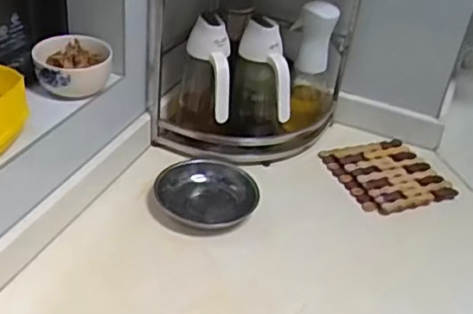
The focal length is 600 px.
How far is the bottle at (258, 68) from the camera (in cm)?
90.4
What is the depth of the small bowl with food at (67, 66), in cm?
79.9
